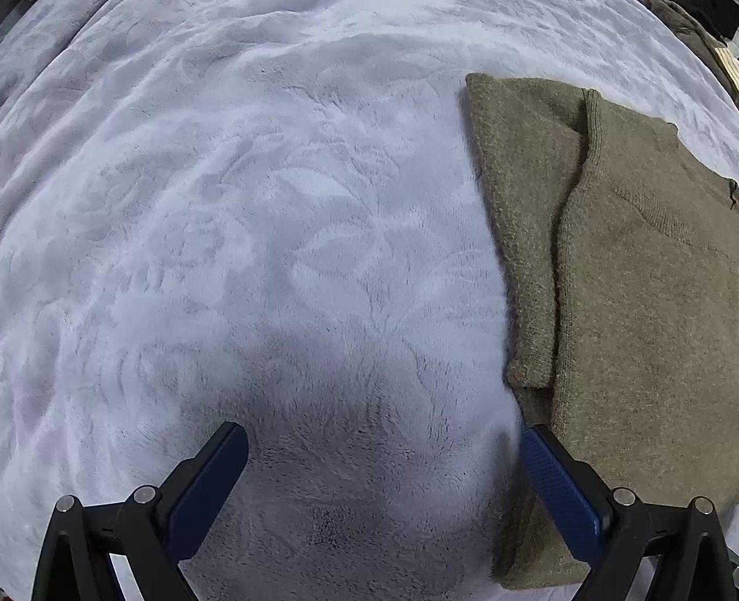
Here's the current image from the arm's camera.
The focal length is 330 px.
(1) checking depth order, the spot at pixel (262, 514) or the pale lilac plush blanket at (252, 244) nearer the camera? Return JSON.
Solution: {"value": "spot at pixel (262, 514)"}
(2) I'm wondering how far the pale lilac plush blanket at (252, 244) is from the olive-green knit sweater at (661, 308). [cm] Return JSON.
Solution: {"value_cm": 20.9}
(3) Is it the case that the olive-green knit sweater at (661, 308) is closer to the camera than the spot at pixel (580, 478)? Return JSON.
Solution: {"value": false}
